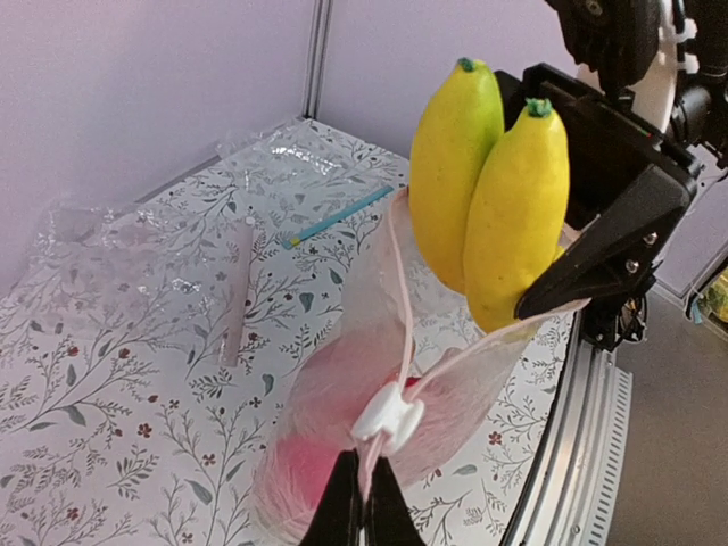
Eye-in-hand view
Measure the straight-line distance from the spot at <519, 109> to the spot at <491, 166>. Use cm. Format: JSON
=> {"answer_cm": 8.1}
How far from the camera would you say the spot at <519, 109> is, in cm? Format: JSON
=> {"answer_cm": 16.7}
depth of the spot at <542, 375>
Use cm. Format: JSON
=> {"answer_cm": 48.4}
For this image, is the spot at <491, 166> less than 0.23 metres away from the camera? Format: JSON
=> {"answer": true}
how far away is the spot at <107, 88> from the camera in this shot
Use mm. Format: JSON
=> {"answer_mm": 447}
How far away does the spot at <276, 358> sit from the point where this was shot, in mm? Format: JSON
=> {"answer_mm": 444}
